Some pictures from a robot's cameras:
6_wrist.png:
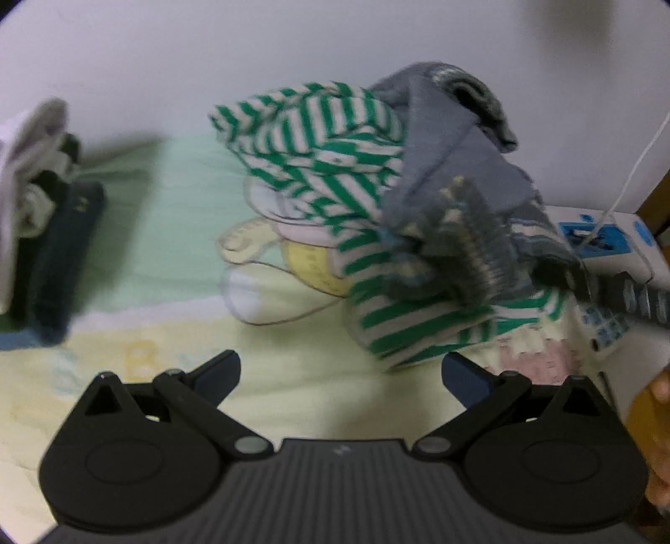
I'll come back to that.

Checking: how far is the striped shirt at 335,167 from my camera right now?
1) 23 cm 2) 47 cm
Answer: 1
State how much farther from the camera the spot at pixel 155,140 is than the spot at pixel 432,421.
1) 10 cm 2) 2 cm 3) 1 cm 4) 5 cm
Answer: 1
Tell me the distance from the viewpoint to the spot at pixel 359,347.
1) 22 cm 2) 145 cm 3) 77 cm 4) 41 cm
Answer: 1
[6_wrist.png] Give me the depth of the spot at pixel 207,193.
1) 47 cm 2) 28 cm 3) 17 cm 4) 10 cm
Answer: 2
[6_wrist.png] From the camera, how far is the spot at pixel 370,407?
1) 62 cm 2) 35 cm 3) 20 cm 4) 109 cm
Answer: 3
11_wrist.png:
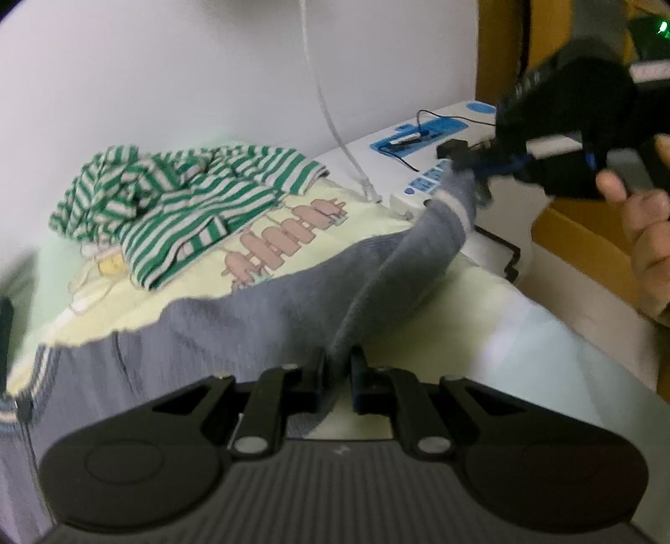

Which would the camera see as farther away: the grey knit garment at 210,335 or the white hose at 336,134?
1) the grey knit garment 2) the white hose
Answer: 2
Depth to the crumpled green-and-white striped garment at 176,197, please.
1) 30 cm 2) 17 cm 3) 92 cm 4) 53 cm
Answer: 1
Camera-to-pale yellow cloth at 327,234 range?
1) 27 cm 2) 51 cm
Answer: 1
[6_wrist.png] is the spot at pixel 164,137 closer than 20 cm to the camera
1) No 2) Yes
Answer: 1
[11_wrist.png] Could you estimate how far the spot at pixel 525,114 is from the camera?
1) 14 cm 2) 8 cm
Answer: 1
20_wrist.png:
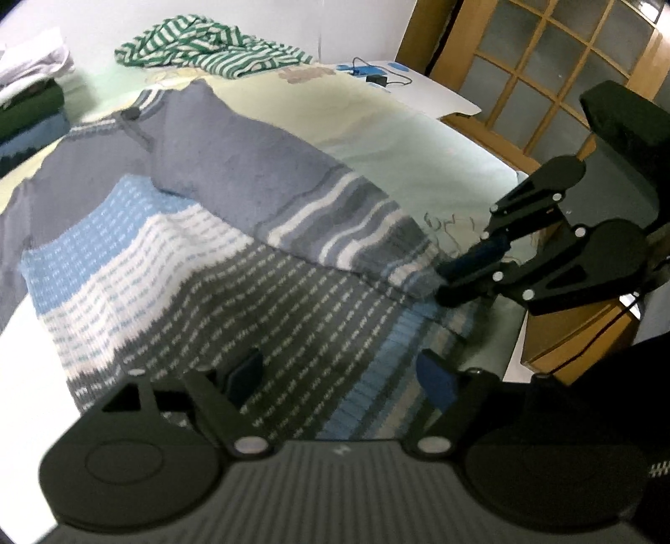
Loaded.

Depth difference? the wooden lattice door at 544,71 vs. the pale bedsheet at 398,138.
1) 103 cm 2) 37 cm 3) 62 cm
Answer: 3
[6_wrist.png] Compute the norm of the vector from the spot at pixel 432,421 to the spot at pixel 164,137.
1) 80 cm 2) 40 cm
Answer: 2
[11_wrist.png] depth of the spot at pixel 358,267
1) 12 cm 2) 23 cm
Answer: 2
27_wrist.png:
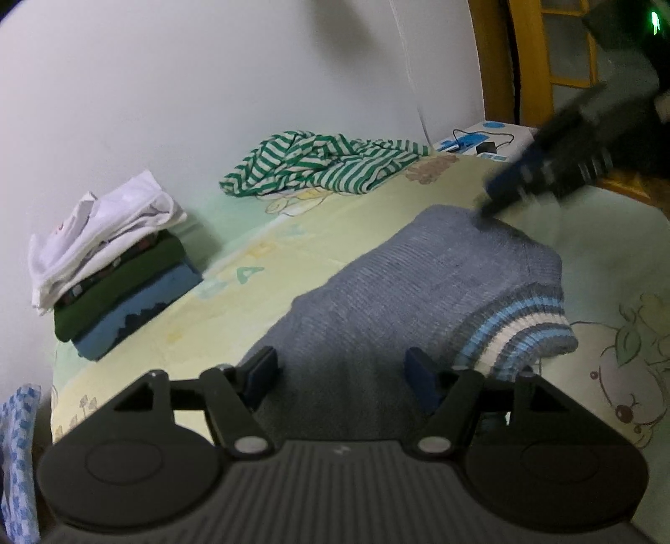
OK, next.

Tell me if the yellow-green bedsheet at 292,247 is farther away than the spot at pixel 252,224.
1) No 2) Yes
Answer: 1
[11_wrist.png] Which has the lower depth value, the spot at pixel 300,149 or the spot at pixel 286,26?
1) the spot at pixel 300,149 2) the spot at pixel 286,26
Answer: 2
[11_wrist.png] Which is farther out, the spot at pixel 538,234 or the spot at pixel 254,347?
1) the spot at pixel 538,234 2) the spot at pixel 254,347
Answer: 1
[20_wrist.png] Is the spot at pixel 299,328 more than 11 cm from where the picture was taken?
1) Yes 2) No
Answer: 1
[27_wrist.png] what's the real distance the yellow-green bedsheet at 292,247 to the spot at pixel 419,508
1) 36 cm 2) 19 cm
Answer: 1
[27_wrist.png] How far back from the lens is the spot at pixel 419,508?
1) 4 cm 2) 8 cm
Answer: 1
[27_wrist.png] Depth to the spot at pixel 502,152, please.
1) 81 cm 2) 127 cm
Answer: 1
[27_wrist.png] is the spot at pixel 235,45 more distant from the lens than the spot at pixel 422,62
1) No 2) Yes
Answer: 1
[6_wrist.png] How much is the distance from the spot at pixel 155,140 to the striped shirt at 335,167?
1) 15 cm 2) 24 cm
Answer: 2
